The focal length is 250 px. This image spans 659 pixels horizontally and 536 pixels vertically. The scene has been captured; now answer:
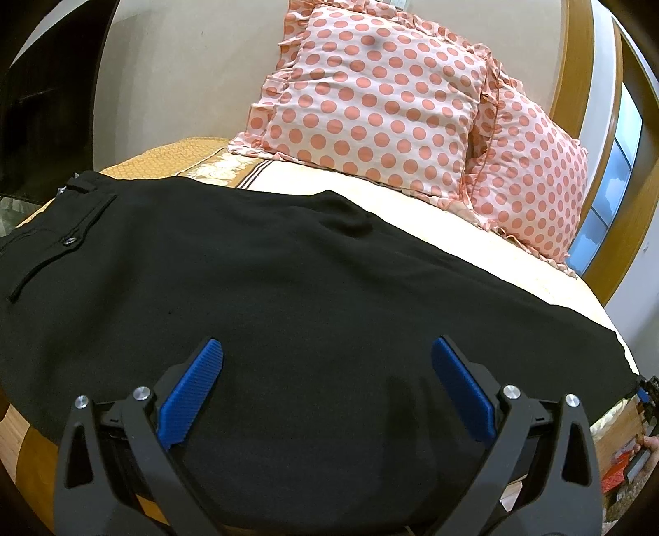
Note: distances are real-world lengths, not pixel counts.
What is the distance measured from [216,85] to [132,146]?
13.36 inches

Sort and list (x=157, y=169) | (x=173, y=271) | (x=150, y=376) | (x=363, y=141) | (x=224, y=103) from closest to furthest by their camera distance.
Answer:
(x=150, y=376), (x=173, y=271), (x=157, y=169), (x=363, y=141), (x=224, y=103)

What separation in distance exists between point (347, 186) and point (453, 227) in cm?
19.0

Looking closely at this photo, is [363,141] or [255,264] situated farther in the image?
[363,141]

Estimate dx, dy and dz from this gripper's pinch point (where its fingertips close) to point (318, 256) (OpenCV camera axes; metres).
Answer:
(-0.007, -0.044, 0.044)

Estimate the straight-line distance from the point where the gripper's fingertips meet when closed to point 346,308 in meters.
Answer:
0.025

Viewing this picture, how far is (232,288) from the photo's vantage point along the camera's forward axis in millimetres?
137

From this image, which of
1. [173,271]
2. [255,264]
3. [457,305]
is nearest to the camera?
[173,271]

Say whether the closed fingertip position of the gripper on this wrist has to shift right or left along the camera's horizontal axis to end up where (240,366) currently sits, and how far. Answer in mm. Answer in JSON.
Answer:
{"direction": "left", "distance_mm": 41}

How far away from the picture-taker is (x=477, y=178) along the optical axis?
492 millimetres

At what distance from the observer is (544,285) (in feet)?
1.096

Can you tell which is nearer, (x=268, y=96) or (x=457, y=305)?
(x=457, y=305)

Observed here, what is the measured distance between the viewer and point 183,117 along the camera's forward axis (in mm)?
502

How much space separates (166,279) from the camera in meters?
0.126

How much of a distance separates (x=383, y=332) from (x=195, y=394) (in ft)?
0.350

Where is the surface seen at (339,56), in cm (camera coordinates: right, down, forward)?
(1.9, -40.8, 35.8)

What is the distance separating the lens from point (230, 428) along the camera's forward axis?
0.085 m

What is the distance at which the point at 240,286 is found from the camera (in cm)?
13.9

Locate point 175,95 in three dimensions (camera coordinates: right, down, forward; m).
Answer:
(-0.411, -0.464, 0.464)

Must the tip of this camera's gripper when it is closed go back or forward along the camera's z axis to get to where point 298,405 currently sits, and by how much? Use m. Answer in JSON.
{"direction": "back", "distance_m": 0.030}

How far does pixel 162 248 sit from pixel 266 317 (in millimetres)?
85

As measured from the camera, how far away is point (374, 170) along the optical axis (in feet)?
1.448

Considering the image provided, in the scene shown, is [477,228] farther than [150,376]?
Yes

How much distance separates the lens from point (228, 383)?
10.0 cm

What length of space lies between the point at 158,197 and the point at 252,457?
7.74 inches

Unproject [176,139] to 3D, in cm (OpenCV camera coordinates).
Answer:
(-42.0, -35.7, 53.5)

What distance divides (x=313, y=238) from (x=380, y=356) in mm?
96
